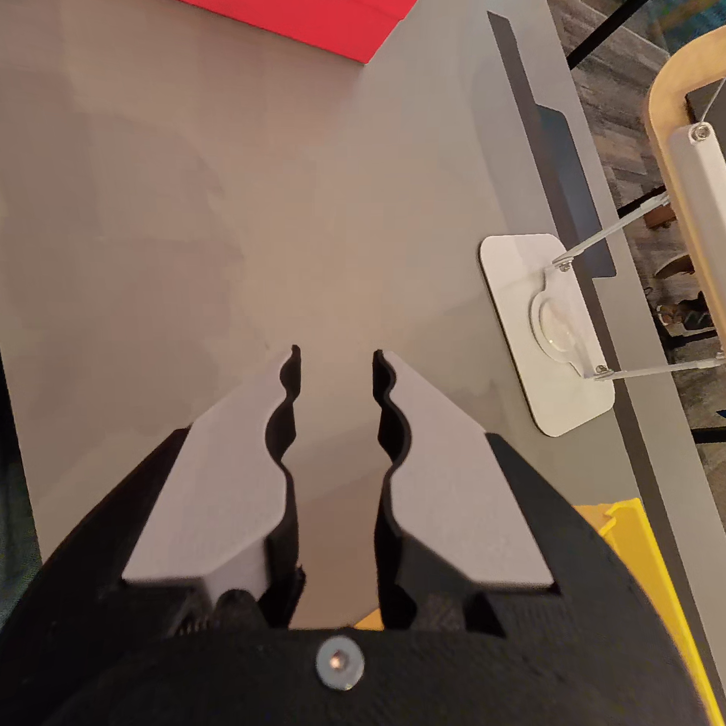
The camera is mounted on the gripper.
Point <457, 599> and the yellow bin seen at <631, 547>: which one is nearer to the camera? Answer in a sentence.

Of point <457, 599> and the yellow bin seen at <631, 547>, the lower depth value goes to point <457, 599>.

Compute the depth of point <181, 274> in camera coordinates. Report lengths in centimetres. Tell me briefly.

Measured from the camera, point <181, 274> is 26.2 centimetres away.

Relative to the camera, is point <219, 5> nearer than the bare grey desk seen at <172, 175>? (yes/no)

no

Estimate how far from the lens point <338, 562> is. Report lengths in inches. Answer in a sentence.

Relative to the camera, point <338, 562> sits at a depth of 10.5 inches.

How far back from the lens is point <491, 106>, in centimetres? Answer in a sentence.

In this image, the depth of point <491, 106> is roughly 52.9 centimetres.

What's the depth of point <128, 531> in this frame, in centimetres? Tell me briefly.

The z-distance from the camera to point <128, 531> is 6.5 centimetres.

